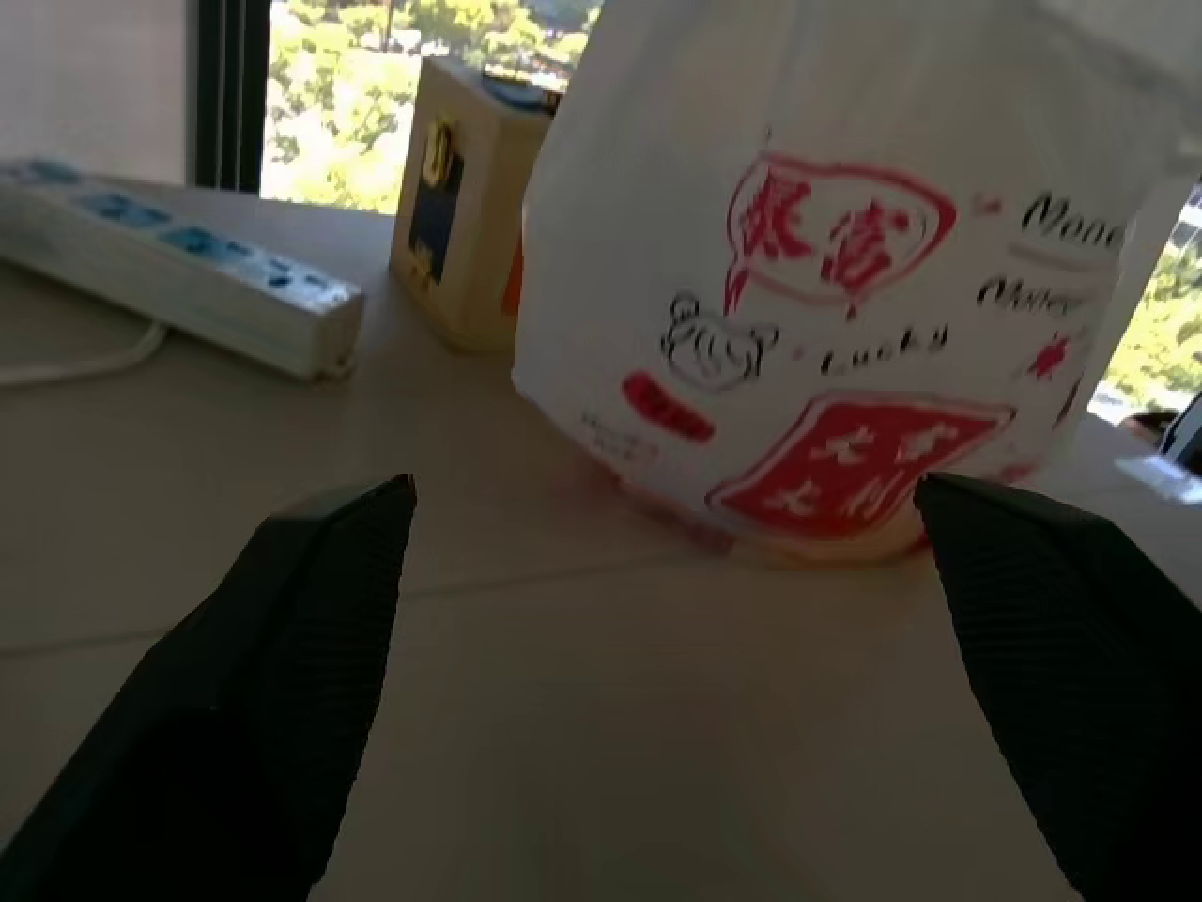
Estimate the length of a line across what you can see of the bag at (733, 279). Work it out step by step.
Actual size ≈ 20.1 cm
Edges: (524, 279), (1116, 279)
Size in pixels = 1116 - 524 = 592 px
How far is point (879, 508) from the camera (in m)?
0.30
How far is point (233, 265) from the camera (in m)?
0.34
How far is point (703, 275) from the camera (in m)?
0.24
